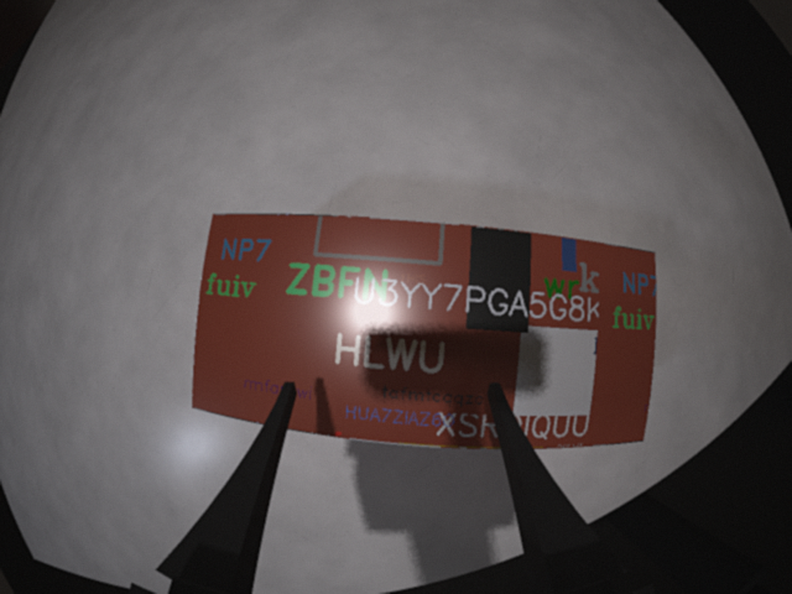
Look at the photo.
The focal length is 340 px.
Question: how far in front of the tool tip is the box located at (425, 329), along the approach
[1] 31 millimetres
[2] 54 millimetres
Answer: 1

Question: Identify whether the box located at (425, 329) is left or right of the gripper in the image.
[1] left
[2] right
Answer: 2

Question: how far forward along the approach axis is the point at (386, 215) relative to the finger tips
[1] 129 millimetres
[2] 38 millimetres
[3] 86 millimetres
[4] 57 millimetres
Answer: 1

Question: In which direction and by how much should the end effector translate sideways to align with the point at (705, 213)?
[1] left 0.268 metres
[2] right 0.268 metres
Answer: 2

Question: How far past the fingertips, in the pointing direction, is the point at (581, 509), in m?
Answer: 0.007 metres.

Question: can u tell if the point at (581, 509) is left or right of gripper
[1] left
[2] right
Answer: 2

